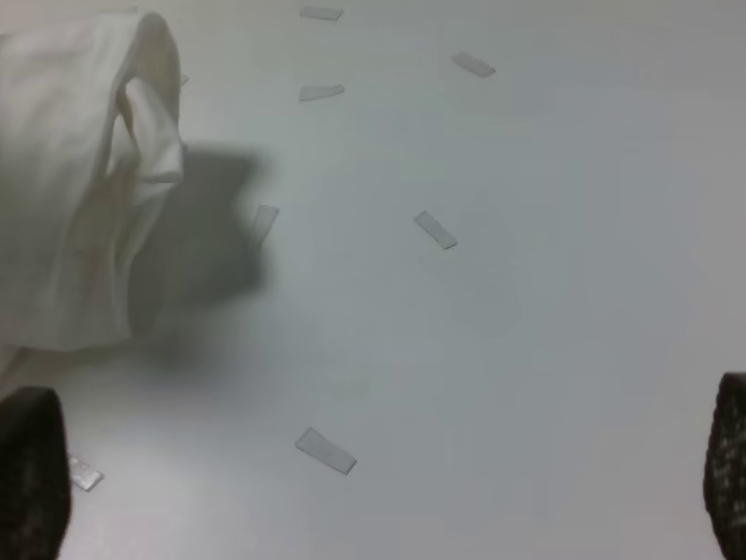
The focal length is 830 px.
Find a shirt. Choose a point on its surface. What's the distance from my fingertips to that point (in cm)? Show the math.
Where the fingertips would meet: pixel (385, 446), depth ≈ 12.0 cm
Shirt: pixel (39, 201), depth ≈ 36.5 cm
Ahead = object depth − fingertip depth = 36.5 − 12.0 = 24.5 cm
Right of the fingertips ≈ -14.1 cm
Down from the fingertips ≈ -4.4 cm
Total distance = √(ahead² + right² + down²) = √(24.5² + (-14.1)² + (-4.4)²) = 28.6 cm
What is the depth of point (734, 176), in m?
0.475
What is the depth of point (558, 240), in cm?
45.8
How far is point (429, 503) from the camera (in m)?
0.368
